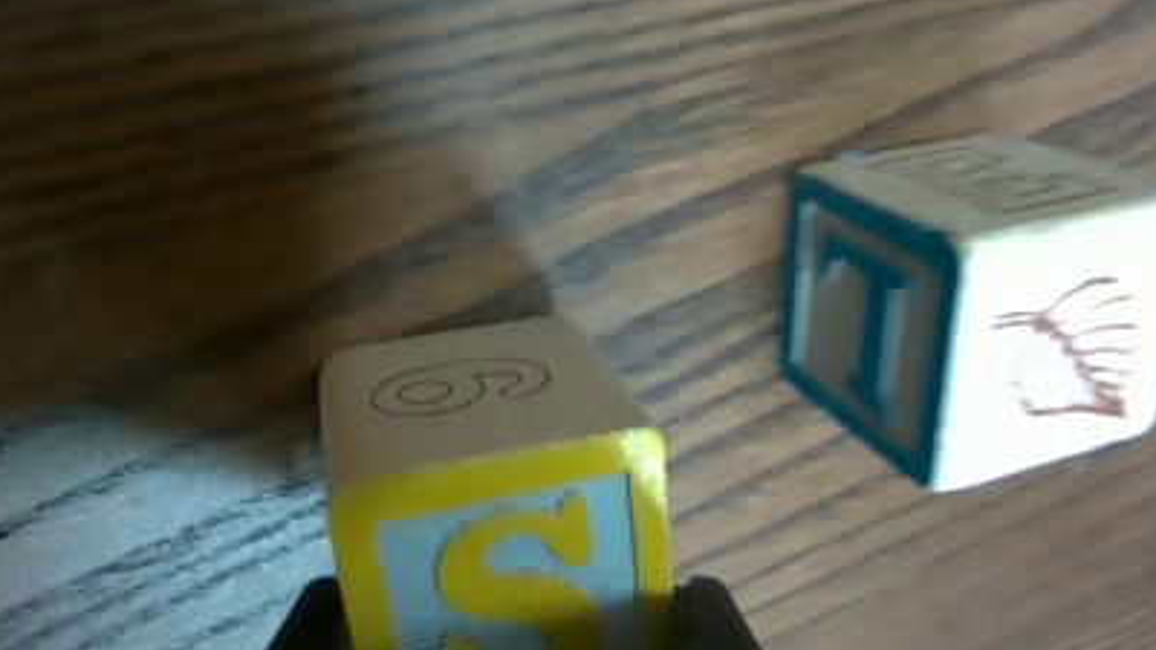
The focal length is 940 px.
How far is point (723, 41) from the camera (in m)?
0.105
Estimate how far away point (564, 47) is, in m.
0.100
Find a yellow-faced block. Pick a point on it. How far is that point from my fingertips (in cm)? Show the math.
Where the fingertips would meet: at (487, 635), depth ≈ 9.5 cm
Yellow-faced block: at (498, 469), depth ≈ 7.9 cm
Forward = object depth − fingertip depth = 7.9 − 9.5 = -1.6 cm
Right of the fingertips ≈ 0.1 cm
Down from the fingertips ≈ -2.0 cm
Distance = √(forward² + right² + down²) = √((-1.6)² + 0.1² + (-2.0)²) = 2.6 cm
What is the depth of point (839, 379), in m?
0.112
